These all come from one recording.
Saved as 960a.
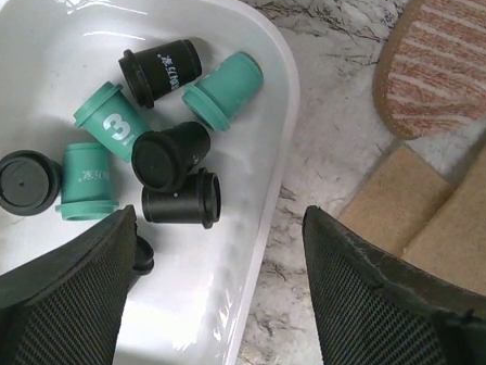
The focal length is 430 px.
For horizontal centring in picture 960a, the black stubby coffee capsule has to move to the right.
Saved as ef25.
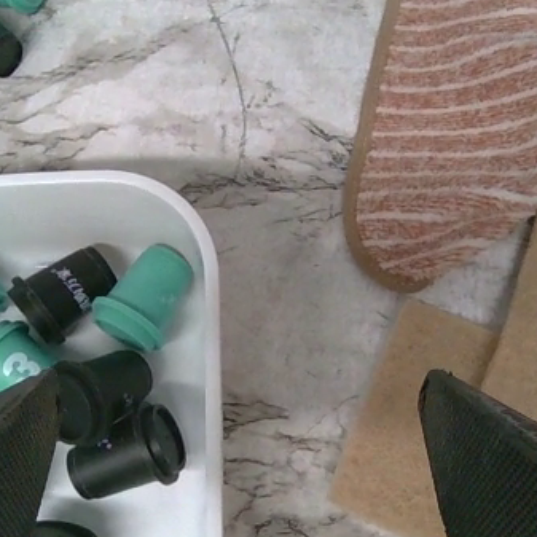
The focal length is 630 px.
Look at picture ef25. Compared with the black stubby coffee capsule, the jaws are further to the right in the image.
